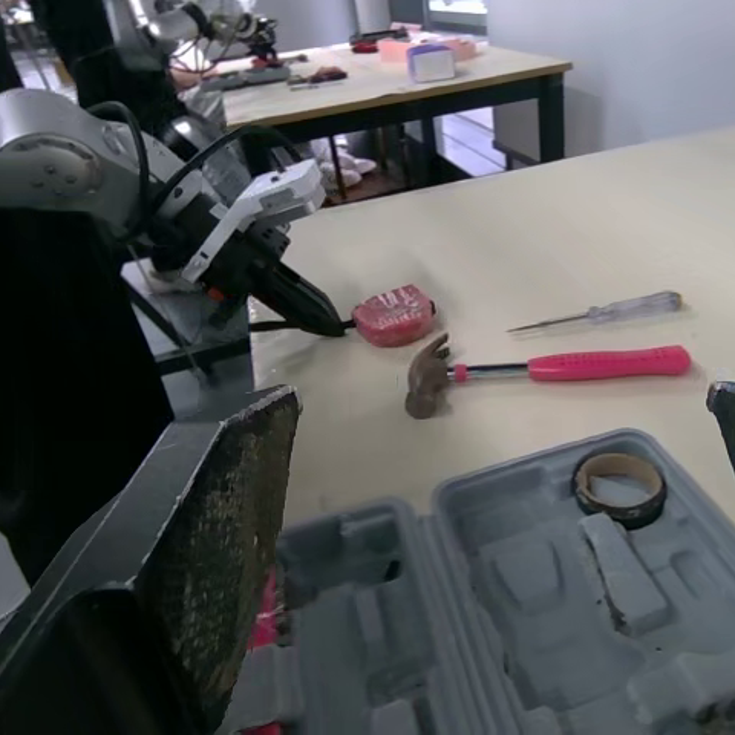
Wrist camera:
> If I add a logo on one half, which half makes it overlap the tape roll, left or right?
right
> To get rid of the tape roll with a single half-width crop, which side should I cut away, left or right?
right
